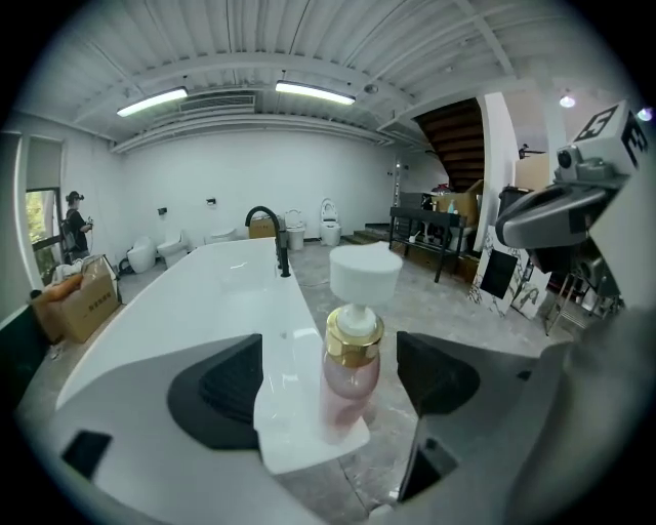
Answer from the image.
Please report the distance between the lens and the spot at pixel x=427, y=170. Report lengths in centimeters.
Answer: 413.3 centimeters
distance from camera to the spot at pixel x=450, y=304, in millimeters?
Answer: 1313 millimeters
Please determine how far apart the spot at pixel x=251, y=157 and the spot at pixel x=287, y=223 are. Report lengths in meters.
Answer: 1.506 meters
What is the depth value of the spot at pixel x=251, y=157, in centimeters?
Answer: 248.8 centimeters
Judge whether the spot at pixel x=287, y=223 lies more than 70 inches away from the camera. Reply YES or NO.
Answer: YES
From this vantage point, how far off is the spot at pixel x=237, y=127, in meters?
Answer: 2.118 meters
